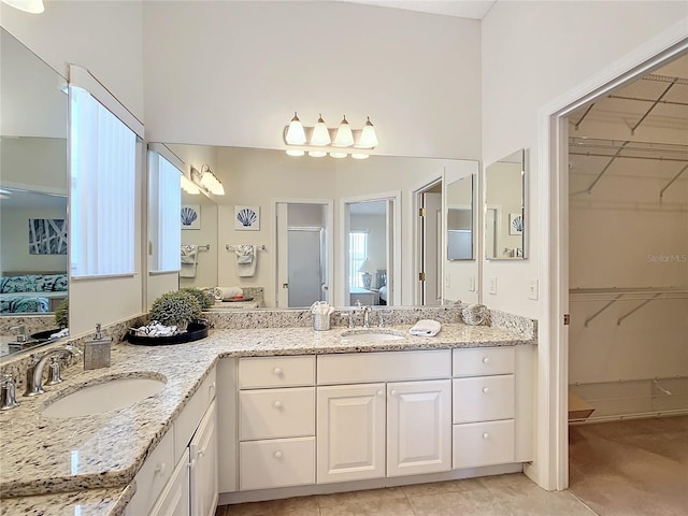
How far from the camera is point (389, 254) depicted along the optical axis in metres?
2.46

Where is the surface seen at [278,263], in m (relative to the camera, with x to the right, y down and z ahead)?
(-0.43, 0.04, 2.32)

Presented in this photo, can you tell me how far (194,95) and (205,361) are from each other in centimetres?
161

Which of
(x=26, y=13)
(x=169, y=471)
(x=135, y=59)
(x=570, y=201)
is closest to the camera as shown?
(x=169, y=471)

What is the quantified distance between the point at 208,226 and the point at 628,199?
3.08 meters

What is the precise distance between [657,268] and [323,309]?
8.67 feet

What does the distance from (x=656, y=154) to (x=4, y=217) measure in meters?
3.86

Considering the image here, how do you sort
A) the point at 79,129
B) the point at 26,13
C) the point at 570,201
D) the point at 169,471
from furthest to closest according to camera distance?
the point at 570,201, the point at 79,129, the point at 26,13, the point at 169,471

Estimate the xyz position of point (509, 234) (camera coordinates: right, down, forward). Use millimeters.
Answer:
(1011, -142, 2174)

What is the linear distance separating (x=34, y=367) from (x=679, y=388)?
4.10m

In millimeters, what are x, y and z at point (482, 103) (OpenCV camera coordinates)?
(957, -1069, 2457)

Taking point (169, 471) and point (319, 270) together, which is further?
point (319, 270)

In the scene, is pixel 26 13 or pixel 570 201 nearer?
pixel 26 13

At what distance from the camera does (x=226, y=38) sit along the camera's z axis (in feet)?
7.17

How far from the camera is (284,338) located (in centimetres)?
195

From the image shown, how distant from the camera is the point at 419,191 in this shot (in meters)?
2.49

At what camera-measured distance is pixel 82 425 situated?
3.00 feet

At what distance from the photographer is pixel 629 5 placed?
140 centimetres

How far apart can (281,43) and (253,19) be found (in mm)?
213

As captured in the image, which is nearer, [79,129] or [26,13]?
[26,13]

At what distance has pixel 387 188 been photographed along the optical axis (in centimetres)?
243

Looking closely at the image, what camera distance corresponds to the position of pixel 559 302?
6.08 feet

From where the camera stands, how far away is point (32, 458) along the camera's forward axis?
2.46 feet
